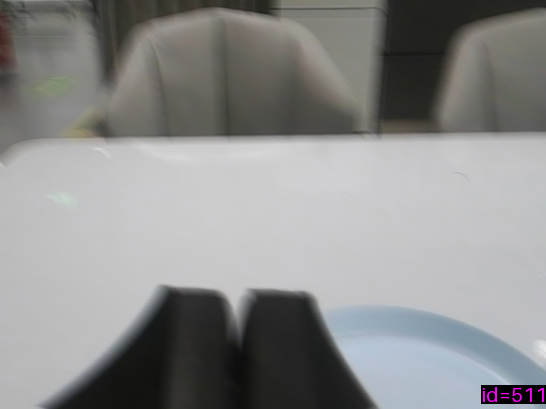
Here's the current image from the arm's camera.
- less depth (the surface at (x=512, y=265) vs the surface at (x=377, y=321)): surface at (x=377, y=321)
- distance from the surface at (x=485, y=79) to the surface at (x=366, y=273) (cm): 67.6
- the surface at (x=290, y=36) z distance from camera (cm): 115.1
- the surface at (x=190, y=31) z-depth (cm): 114.2
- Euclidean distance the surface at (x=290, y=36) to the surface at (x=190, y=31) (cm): 20.1
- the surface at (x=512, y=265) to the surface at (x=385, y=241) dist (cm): 11.4
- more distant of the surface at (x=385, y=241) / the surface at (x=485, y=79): surface at (x=485, y=79)
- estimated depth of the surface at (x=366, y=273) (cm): 52.1
